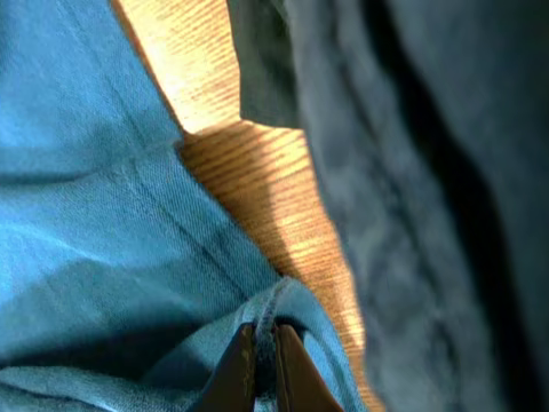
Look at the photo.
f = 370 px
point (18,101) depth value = 7 inches
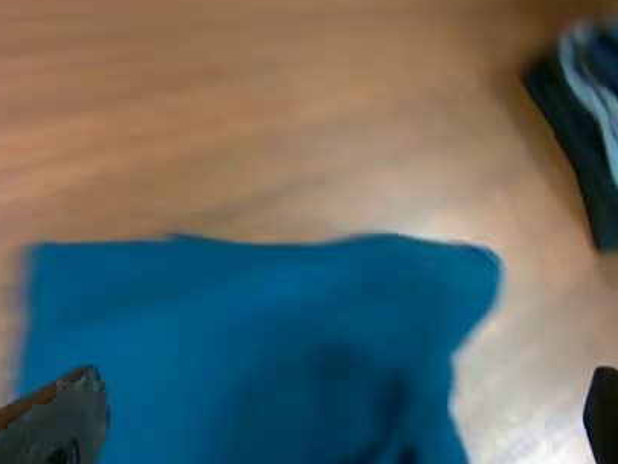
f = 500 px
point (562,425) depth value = 14 inches
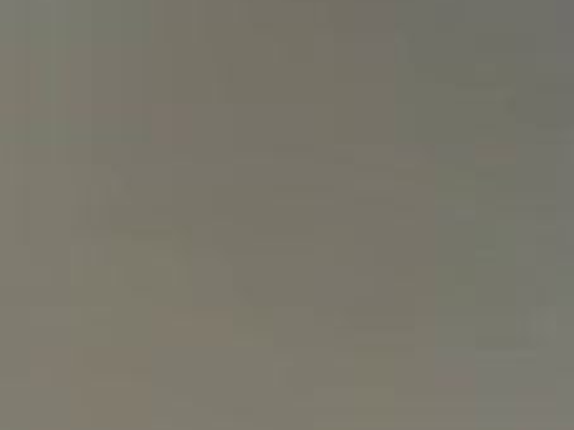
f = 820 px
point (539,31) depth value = 21 inches
